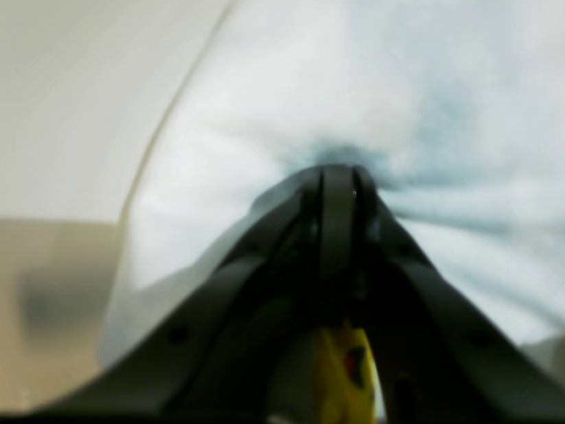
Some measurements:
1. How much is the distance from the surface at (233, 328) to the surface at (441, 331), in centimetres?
3.8 cm
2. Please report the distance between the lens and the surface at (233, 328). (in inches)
2.8 in
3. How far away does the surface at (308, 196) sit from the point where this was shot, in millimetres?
106 mm
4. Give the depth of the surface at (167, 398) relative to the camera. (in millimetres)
54 mm
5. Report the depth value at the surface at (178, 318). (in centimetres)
7.0 cm
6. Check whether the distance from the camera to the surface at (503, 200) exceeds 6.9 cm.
Yes
